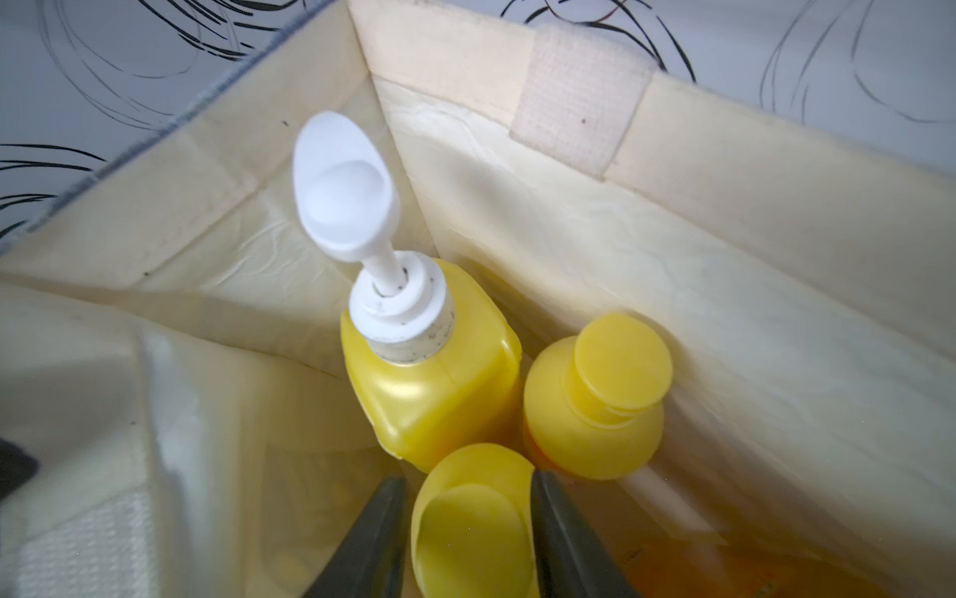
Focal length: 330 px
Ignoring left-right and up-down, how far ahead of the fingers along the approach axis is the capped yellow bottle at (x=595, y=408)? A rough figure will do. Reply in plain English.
16 mm forward.
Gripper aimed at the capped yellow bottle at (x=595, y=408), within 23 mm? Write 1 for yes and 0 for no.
0
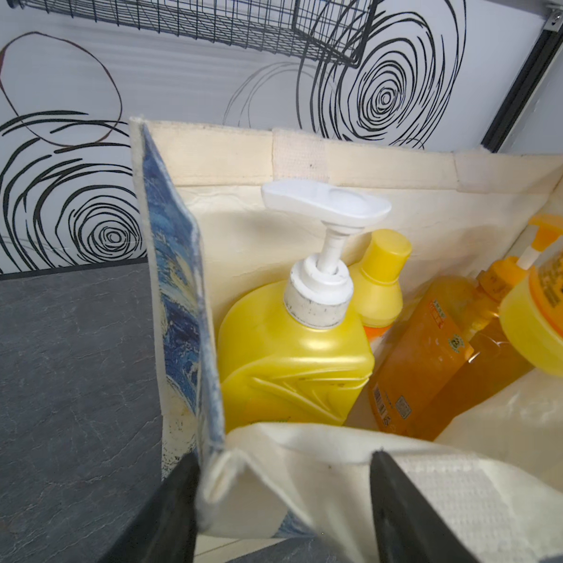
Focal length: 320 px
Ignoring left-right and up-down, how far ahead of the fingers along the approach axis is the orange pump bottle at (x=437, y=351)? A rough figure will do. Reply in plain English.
160 mm forward.
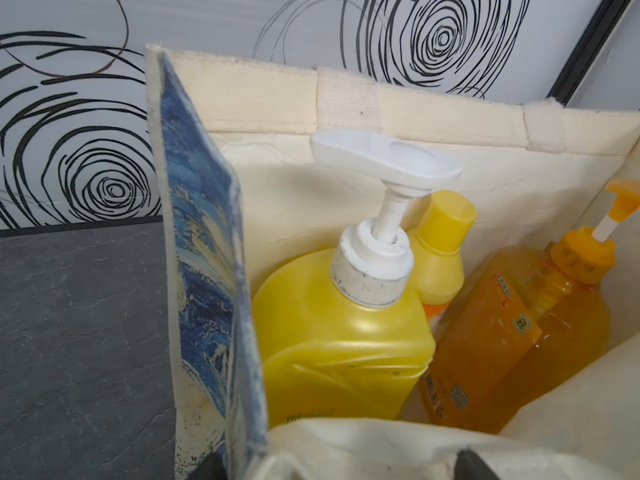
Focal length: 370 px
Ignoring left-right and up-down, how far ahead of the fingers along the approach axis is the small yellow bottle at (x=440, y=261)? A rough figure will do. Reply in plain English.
135 mm forward.
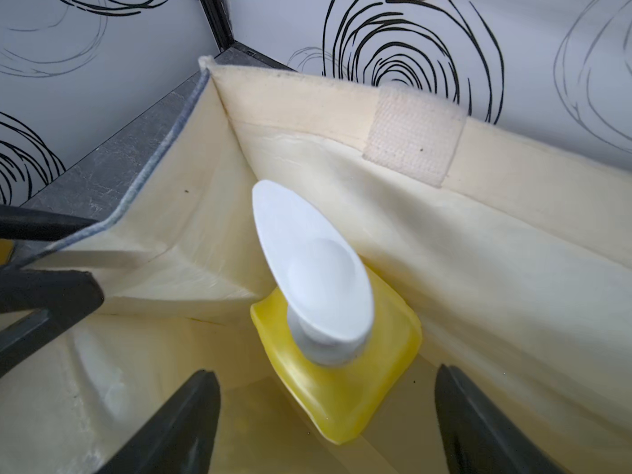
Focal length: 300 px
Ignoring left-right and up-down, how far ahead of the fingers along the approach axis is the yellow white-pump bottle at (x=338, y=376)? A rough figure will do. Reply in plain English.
25 mm forward.
